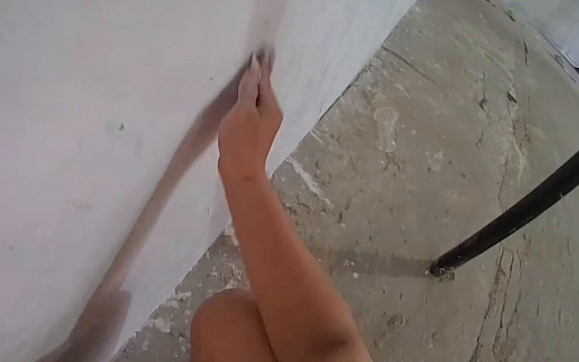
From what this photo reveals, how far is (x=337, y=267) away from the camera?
0.94 meters

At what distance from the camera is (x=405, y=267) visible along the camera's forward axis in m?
1.01

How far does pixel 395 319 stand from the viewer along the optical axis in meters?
0.90

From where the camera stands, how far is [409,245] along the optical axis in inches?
41.42

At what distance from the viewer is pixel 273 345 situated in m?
0.36

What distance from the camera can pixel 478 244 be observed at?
0.80 m

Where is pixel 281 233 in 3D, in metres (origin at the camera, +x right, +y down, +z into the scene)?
(-0.008, 0.055, 0.367)

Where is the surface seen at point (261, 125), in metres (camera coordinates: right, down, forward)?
(-0.029, -0.060, 0.377)

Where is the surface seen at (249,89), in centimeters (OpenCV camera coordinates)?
(-4.2, -10.1, 37.9)

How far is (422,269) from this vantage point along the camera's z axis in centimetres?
101.0

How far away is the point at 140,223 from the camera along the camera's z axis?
15.27 inches

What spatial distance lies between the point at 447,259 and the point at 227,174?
2.683 feet

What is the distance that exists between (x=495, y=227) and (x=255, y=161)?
0.74m

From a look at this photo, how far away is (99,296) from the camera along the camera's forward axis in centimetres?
38.5
